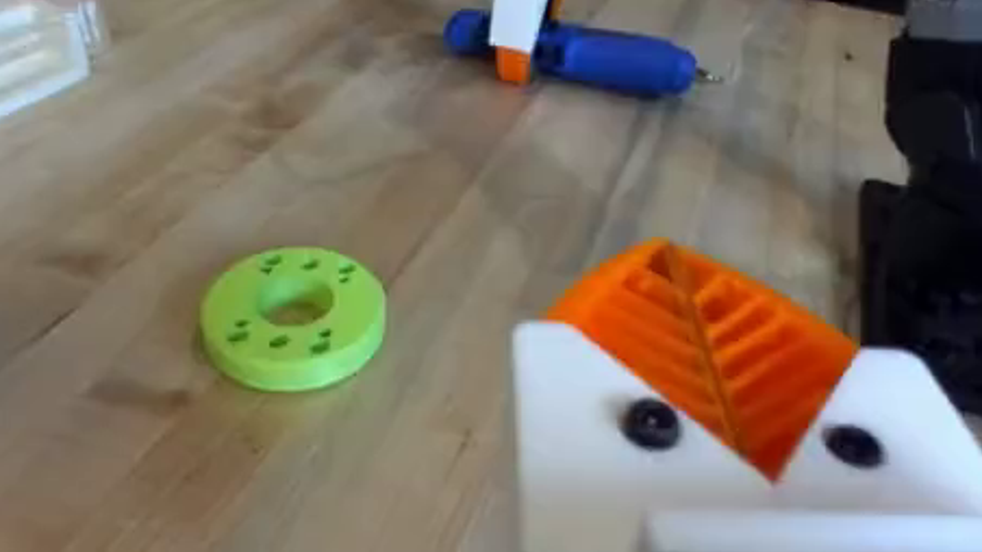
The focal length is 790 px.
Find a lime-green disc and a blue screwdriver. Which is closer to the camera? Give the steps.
Lime-green disc: at (292, 318), depth ~ 40.1 cm
Blue screwdriver: at (631, 64), depth ~ 63.4 cm
Depths: 40.1 < 63.4
Answer: lime-green disc
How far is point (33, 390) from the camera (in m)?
0.361
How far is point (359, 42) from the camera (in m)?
0.700
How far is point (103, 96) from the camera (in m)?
0.584
